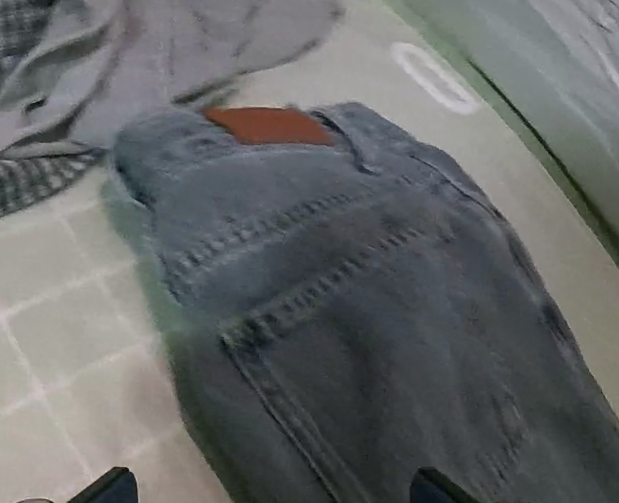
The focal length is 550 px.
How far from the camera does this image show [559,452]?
249 mm

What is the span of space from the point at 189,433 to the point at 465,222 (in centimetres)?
16.7

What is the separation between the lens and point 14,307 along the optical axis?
20.4 cm

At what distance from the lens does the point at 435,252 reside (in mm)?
259

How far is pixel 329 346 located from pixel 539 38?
1.297 feet

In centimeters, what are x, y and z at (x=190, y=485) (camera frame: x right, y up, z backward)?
(-4.6, -9.0, -19.5)

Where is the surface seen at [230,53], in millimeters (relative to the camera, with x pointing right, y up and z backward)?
(-52, 141, -363)

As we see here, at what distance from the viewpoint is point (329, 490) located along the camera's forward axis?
18.7 cm

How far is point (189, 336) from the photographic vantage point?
206 millimetres

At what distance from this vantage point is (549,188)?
47.8 cm

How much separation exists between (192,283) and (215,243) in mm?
19

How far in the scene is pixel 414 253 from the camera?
25.3cm

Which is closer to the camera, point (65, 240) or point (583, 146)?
point (65, 240)

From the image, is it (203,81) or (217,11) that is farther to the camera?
(217,11)

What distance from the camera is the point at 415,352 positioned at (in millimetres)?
231

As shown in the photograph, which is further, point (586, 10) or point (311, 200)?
point (586, 10)

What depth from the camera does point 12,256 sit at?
0.216m

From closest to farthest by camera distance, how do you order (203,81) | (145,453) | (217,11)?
1. (145,453)
2. (203,81)
3. (217,11)

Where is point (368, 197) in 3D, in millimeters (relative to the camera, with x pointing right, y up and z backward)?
(28, 26, -258)

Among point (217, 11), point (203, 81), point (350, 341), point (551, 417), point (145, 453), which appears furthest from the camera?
point (217, 11)

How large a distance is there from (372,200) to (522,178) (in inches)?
10.32

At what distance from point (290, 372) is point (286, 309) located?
0.026m

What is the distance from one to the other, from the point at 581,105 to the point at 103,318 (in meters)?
0.439
